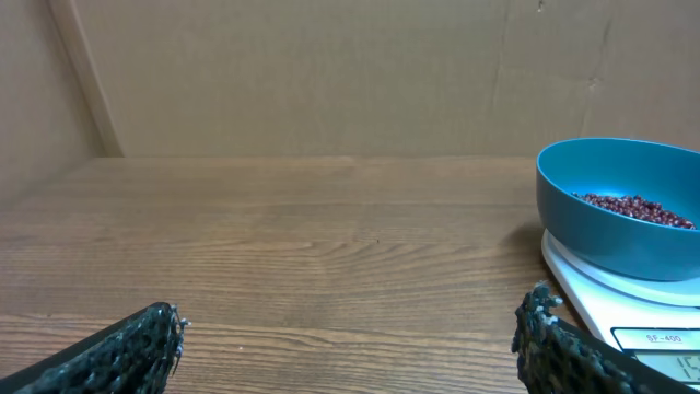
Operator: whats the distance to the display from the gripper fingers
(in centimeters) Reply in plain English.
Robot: 27.1 cm in a straight line.
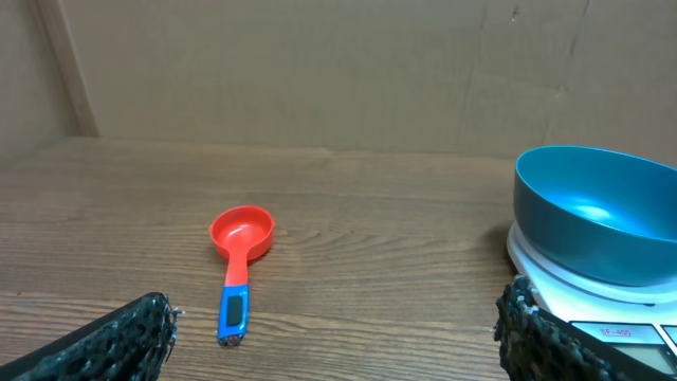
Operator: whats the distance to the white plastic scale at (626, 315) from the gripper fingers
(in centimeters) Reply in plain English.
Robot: 30.5 cm in a straight line.
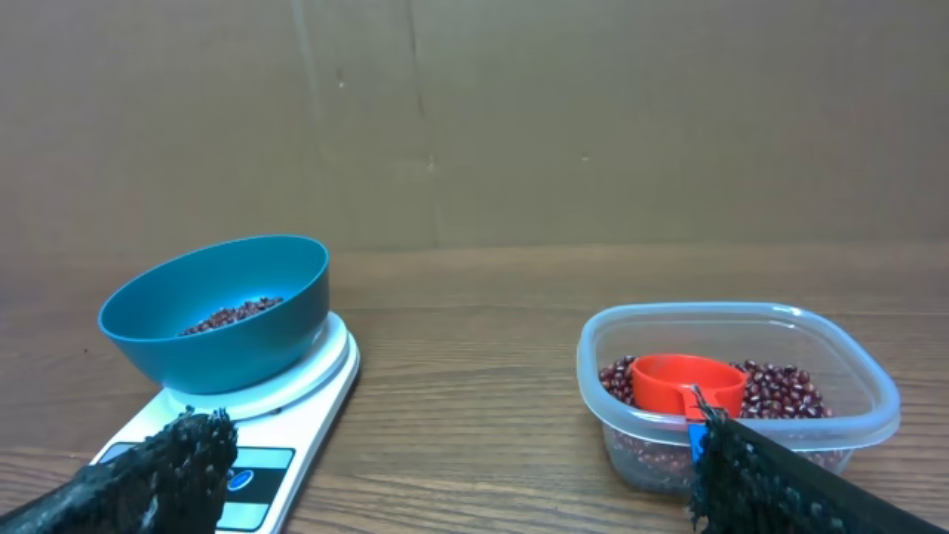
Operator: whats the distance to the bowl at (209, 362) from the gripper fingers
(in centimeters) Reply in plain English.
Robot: 28.2 cm in a straight line.
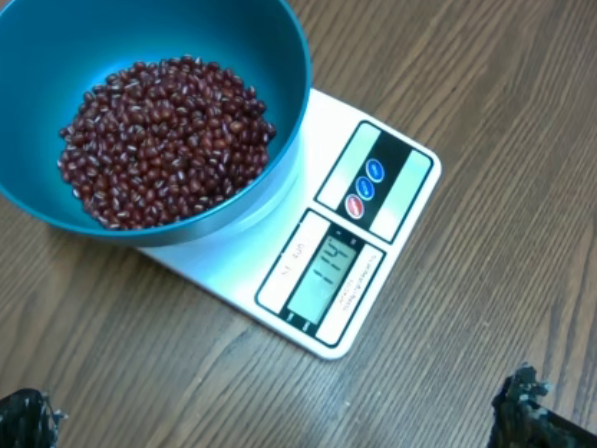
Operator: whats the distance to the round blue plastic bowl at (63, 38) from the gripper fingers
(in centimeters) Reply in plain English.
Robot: 26.2 cm in a straight line.
